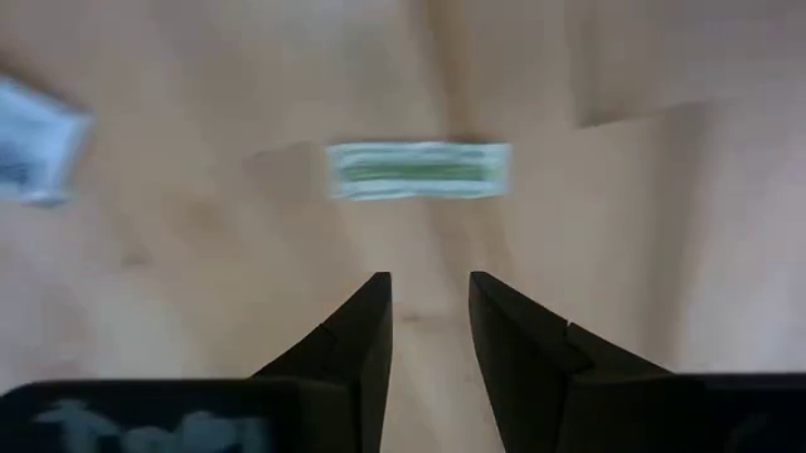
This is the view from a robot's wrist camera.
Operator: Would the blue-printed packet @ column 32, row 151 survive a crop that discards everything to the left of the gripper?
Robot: no
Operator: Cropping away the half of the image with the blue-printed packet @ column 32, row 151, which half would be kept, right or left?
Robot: right
